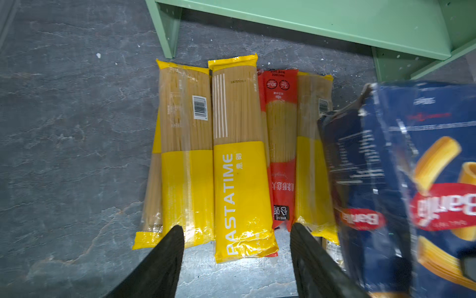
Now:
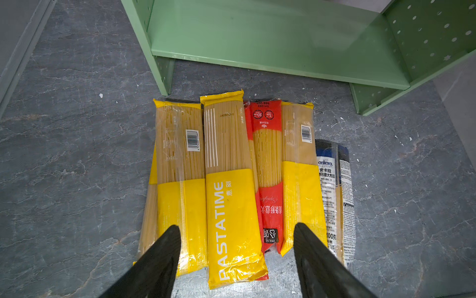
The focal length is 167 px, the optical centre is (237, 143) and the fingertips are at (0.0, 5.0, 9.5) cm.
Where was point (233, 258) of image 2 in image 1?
[242, 233]
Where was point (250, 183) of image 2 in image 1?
[262, 156]
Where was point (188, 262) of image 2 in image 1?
[194, 235]
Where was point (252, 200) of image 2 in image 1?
[263, 175]
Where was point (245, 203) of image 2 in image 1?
[256, 178]
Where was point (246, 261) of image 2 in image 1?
[256, 237]
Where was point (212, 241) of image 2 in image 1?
[220, 215]
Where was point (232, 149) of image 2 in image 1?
[243, 120]
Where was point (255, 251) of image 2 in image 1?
[265, 228]
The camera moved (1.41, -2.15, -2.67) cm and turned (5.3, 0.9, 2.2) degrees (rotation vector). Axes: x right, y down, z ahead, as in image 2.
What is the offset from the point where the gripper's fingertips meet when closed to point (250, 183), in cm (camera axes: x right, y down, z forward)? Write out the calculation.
In image 1: (262, 156)
Lens distortion: small, but non-square pixels can throw off triangulation
Depth ≈ 28.1 cm
Right of the camera ≈ 2.2 cm
Down from the camera ≈ 6.3 cm
From the fingertips = (right, down, depth) − fingertips = (2.2, 6.3, 28.1) − (0.0, 5.0, 9.5) = (2.2, 1.3, 18.6) cm
Between the fingers? no
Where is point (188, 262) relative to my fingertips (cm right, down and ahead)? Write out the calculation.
In image 1: (194, 235)
Lens distortion: small
With the camera's turn undone = (194, 235) rotated by (-5.3, -0.9, -2.2) degrees = (193, 259)
Parallax in x = 193 − 188 = 5 px, too small to triangulate
Depth ≈ 24.5 cm
Right of the camera ≈ -7.2 cm
Down from the camera ≈ 16.4 cm
From the fingertips = (right, down, depth) − fingertips = (-7.2, 16.4, 24.5) − (0.0, 5.0, 9.5) = (-7.2, 11.4, 15.0) cm
Between the fingers? no
